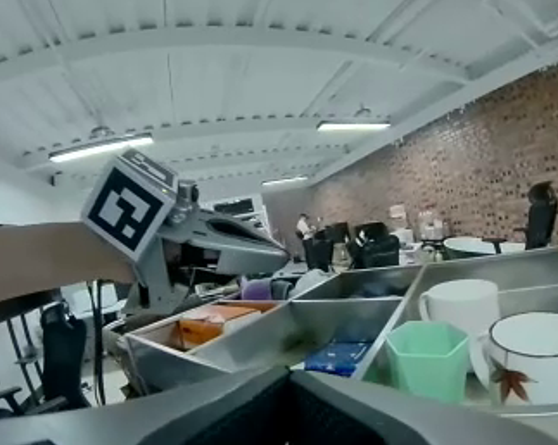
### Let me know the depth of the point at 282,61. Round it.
241 cm

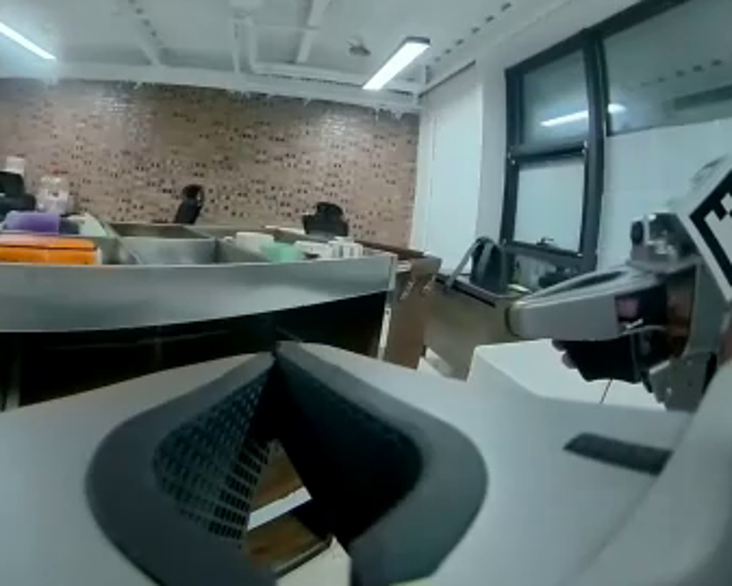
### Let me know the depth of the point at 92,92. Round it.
245 cm

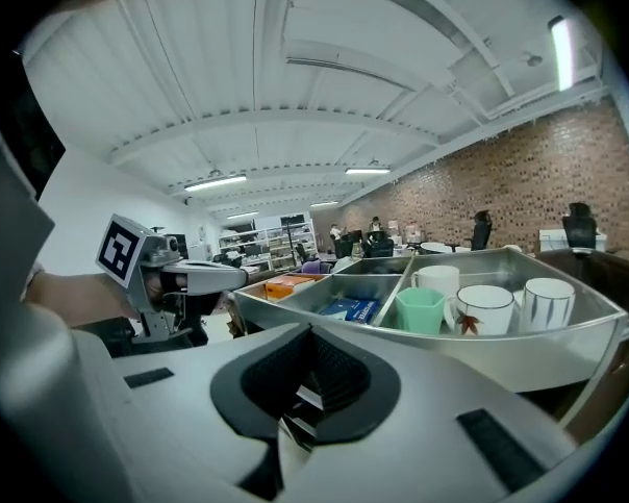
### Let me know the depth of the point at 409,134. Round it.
210 cm

